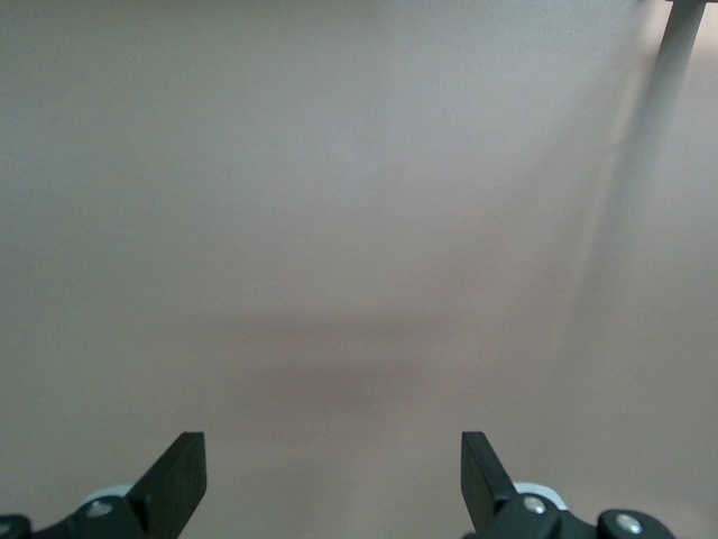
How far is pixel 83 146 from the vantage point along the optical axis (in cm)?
57.9

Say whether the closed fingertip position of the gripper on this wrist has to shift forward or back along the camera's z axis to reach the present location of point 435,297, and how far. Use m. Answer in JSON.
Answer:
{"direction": "forward", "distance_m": 0.461}

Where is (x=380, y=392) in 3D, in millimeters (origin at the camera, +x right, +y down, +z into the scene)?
(27, 174, 642)

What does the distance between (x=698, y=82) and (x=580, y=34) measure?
0.178m

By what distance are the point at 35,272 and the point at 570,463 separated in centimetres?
83.2

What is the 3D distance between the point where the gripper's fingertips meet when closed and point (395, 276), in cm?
46.2

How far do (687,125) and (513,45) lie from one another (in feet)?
0.884

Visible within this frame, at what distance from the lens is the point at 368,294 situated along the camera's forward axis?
2.038 feet

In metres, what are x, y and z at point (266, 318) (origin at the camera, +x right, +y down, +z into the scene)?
(-0.138, 0.063, 0.623)

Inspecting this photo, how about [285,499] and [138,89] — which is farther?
[285,499]

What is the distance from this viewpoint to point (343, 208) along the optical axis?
60.4 cm

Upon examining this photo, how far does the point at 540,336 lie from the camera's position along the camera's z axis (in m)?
0.637

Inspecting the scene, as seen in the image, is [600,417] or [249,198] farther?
[600,417]

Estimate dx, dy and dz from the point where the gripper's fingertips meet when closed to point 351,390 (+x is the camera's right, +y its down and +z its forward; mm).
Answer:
(-6, 108, 476)

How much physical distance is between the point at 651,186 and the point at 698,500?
49.9 cm

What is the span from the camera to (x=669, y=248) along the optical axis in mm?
625

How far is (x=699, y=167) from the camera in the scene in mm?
608

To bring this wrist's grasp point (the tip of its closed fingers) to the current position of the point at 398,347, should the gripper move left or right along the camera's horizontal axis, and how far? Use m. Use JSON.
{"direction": "right", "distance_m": 0.063}

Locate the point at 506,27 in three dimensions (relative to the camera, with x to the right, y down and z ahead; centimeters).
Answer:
(19.2, -32.8, 57.4)

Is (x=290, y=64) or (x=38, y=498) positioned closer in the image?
(x=290, y=64)

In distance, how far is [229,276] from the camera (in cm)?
61.3

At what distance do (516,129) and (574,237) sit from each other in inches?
6.85

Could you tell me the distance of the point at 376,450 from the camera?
654mm

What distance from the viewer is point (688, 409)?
0.661 metres

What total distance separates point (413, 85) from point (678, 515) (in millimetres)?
775
